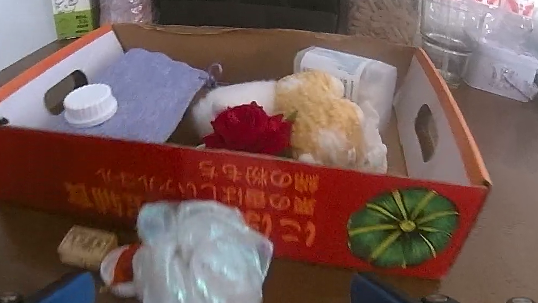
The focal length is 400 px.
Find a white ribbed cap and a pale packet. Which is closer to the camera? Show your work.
White ribbed cap: pixel (90, 105), depth: about 27.3 cm
Pale packet: pixel (345, 67), depth: about 30.4 cm
Depths: 27.3 < 30.4
Answer: white ribbed cap
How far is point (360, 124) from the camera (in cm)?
25.4
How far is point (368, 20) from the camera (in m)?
0.470
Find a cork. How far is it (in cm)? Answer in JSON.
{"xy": [87, 244], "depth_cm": 22.2}
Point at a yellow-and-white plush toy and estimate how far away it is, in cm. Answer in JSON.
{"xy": [324, 120], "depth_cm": 25.4}
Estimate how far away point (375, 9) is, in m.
0.457
